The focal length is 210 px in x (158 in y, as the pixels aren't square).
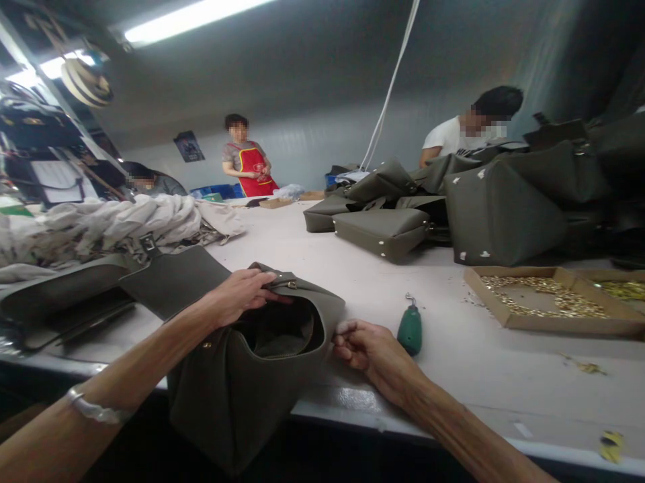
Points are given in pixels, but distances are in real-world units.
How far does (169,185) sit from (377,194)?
85.05 inches

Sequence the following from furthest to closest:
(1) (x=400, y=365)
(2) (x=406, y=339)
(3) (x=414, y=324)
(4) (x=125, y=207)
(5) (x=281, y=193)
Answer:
1. (5) (x=281, y=193)
2. (4) (x=125, y=207)
3. (3) (x=414, y=324)
4. (2) (x=406, y=339)
5. (1) (x=400, y=365)

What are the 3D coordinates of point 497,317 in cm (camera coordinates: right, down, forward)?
(27.4, 15.9, 35.3)

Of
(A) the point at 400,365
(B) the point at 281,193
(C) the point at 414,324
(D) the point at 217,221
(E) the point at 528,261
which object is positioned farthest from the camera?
(B) the point at 281,193

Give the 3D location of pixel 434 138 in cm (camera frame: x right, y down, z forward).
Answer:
(72.6, -89.9, 144.1)

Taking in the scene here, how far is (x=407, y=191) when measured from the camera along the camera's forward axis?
2.576 feet

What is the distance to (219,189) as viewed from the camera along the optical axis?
13.608 ft

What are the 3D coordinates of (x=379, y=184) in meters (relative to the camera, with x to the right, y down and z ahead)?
(0.200, -0.270, 0.769)

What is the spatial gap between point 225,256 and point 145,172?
1.833 meters

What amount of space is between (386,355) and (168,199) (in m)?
0.883

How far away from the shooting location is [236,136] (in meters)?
1.955

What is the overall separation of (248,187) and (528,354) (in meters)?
2.119

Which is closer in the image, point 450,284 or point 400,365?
point 400,365

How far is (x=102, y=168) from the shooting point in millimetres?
898

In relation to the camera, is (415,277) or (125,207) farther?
(125,207)

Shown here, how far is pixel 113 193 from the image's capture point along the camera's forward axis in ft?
3.166

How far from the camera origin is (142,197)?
665 mm

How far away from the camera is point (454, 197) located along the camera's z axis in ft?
1.690

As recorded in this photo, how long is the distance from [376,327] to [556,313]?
0.296m

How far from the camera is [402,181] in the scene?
748 mm

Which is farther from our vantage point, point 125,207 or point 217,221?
point 217,221

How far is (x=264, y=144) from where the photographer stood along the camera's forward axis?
147.46 inches

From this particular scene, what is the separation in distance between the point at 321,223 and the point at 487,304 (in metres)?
0.520
